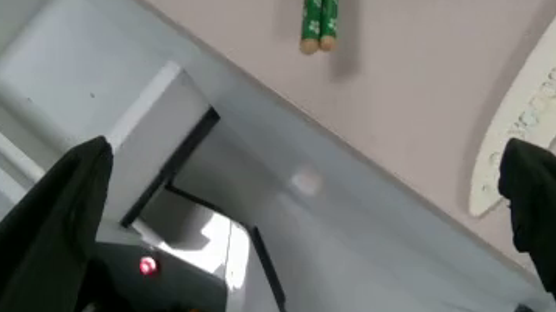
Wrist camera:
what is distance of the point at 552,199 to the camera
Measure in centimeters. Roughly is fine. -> Looks like 10 cm.
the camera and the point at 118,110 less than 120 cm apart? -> yes
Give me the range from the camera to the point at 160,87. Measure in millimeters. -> Depth: 538 mm.
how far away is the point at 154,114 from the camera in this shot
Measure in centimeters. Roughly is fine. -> About 55 cm.
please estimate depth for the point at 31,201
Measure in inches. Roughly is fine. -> Depth: 4 in.
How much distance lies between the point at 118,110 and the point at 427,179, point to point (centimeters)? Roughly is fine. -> Estimated: 55 cm.
